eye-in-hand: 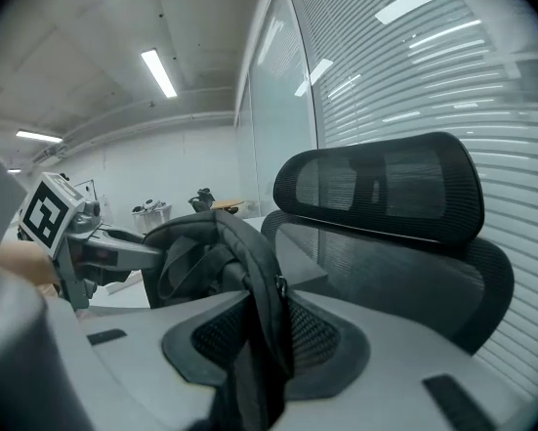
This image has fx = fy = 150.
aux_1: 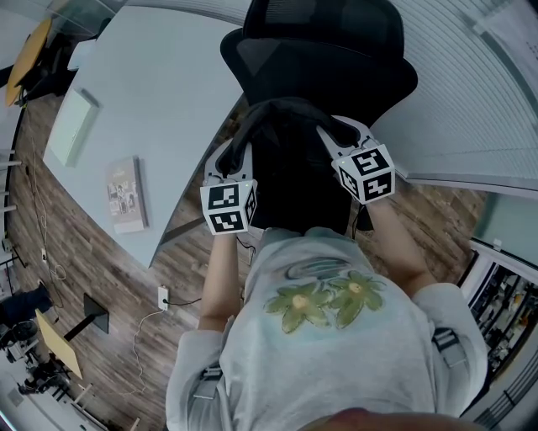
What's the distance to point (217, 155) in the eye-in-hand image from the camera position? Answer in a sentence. It's roughly 3281 mm from the lens.
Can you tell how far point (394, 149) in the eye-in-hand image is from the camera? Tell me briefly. Roughly 193 mm from the viewpoint.
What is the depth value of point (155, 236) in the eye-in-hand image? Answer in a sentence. I'd estimate 164 mm.
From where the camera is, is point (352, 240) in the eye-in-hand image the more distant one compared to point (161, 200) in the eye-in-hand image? no
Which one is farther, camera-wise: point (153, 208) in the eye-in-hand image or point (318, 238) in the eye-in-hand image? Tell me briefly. Point (153, 208) in the eye-in-hand image, by depth.
